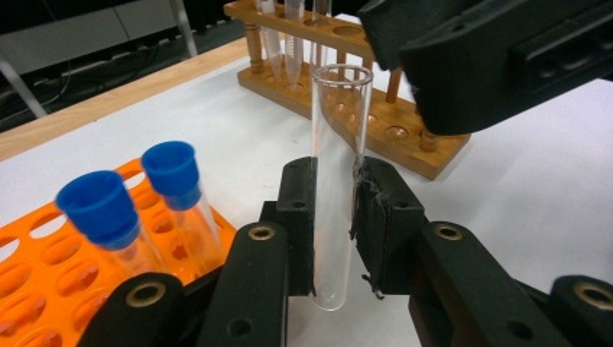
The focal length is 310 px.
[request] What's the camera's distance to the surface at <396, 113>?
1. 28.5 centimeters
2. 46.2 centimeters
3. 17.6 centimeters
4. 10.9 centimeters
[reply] 1
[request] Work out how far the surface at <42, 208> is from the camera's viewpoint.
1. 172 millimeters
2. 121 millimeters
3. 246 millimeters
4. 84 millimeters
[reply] 1
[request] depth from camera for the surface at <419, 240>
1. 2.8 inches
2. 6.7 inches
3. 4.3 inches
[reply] 1
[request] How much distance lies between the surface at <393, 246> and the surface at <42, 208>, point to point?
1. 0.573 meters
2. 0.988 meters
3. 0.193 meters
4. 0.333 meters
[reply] 3
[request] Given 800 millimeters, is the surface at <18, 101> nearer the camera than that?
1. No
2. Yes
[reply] 1
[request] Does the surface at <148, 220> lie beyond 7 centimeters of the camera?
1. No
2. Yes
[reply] 2
